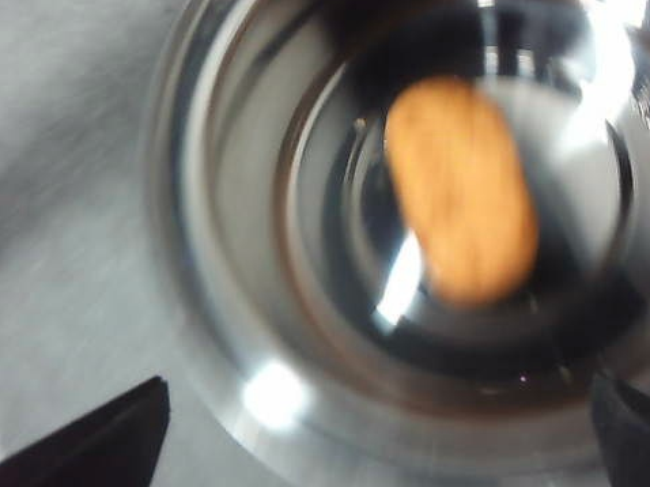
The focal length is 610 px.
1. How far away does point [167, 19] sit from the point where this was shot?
about 0.418 meters
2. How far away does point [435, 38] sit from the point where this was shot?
about 0.282 meters
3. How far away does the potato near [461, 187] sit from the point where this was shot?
about 0.234 meters
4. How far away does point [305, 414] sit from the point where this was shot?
about 0.204 meters
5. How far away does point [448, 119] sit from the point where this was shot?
about 0.241 meters
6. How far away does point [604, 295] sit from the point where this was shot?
about 0.273 meters
